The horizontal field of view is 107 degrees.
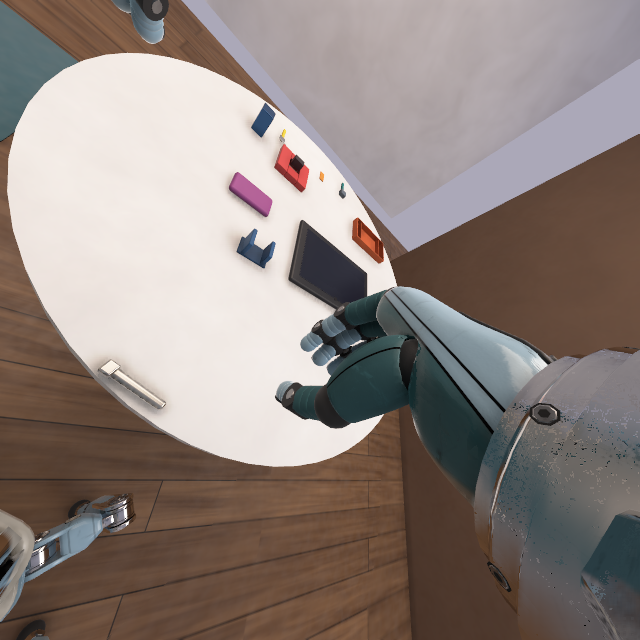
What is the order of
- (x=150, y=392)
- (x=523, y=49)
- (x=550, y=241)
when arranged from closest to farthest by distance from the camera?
(x=150, y=392) < (x=550, y=241) < (x=523, y=49)

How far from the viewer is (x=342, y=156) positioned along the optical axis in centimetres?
262.2

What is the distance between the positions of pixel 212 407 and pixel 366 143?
3.008 metres

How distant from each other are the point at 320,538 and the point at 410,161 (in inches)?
131.14

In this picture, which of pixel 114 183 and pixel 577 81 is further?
pixel 577 81

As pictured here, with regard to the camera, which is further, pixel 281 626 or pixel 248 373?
pixel 281 626

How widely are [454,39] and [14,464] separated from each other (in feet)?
11.085

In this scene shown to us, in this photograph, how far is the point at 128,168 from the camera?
343 mm

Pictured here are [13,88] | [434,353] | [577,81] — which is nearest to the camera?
[434,353]

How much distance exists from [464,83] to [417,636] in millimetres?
3993

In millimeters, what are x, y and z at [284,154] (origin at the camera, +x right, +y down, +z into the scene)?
(-90, -420, 597)

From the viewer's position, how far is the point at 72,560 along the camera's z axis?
2.122 feet

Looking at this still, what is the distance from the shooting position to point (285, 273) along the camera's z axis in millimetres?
503

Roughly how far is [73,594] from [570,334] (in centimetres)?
238.6

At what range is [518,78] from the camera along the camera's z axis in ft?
6.455

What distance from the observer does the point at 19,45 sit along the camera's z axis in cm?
89.6

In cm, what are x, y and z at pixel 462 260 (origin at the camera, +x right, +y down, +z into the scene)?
(127.9, -53.4, 210.9)

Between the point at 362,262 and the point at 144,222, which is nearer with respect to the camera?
the point at 144,222

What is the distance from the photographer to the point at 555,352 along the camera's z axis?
142.2cm

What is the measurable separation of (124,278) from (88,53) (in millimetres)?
1607

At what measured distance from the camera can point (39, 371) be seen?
0.703 m

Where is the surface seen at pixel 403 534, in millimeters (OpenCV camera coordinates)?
(565, 1451, 1590)

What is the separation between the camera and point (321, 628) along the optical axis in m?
1.048
